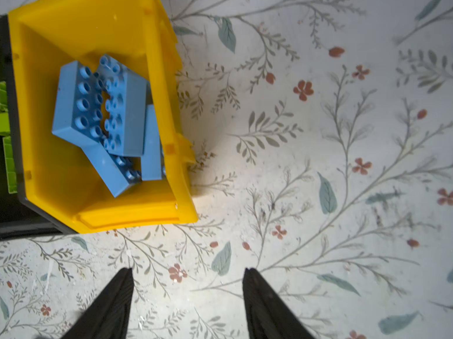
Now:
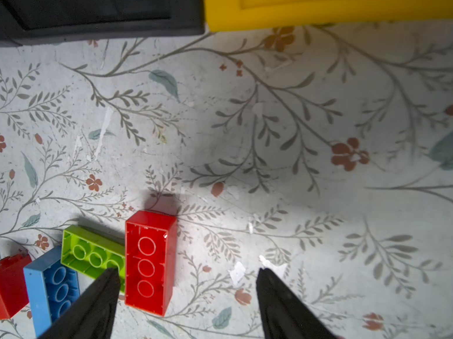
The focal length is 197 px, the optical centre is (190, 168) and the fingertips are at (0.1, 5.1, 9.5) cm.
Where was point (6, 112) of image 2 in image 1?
out of view
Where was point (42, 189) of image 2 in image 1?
[12, 319]
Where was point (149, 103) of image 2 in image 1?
[73, 255]
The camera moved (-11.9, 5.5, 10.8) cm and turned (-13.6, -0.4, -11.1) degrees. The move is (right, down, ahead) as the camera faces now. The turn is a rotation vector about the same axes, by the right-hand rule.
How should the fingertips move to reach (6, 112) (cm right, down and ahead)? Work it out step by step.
Match in image 1: out of view, so can't triangulate
Depth by eye ≈ 17.4 cm
Right of the camera ≈ -16.3 cm
Down from the camera ≈ -4.6 cm
From the fingertips = (right, down, depth) - fingertips = (-16.3, -4.6, 17.4) - (0.1, 5.1, 9.5) = (-16.4, -9.7, 7.9) cm
Is that point where the fingertips would close? no
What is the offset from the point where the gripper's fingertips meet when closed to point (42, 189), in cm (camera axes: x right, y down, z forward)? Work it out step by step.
Match in image 1: (12, 319)
Lens distortion: small, but non-square pixels can throw off triangulation
Depth by eye ≈ 17.8 cm
Right of the camera = (x - centre x) · depth / focal length = (42 - 190) · 17.8 / 197 = -13.4 cm
Down from the camera = (y - centre y) · depth / focal length = (189 - 168) · 17.8 / 197 = 1.9 cm
From the fingertips = (right, down, depth) - fingertips = (-13.4, 1.9, 17.8) - (0.1, 5.1, 9.5) = (-13.5, -3.2, 8.3) cm
Is that point where the fingertips would close? no
